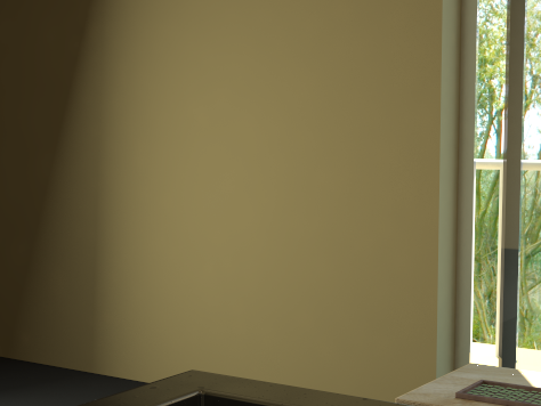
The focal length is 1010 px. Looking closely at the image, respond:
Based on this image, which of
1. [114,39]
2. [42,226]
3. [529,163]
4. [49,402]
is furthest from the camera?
[42,226]

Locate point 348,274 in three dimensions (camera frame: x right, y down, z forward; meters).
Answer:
(0.31, 0.28, 3.93)

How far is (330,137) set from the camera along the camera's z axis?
12.9 ft

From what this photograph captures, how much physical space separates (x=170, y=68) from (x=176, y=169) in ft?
1.40

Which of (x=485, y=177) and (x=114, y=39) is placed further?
(x=114, y=39)

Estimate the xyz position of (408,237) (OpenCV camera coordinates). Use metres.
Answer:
(0.52, 0.13, 3.77)

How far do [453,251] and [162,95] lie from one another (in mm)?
1456

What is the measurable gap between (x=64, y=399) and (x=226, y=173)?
3.88 feet

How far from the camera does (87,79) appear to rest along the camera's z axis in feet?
15.3

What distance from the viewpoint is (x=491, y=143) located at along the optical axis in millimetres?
3745

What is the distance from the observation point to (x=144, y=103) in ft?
14.7

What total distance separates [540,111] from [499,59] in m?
0.25

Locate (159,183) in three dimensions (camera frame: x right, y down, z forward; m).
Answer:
(-0.49, -0.09, 4.45)

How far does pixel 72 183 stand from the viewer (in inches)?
187

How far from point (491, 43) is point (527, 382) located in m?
1.37

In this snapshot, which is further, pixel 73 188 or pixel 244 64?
pixel 73 188

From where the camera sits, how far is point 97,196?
4671 mm

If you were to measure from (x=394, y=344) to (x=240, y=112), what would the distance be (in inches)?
45.1

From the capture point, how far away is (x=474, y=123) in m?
3.77

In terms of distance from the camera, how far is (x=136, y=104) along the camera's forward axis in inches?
177

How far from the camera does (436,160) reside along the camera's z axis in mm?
3689

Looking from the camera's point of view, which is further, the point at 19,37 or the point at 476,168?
the point at 19,37

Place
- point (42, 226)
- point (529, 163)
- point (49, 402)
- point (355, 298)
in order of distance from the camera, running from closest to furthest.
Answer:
point (529, 163), point (355, 298), point (49, 402), point (42, 226)
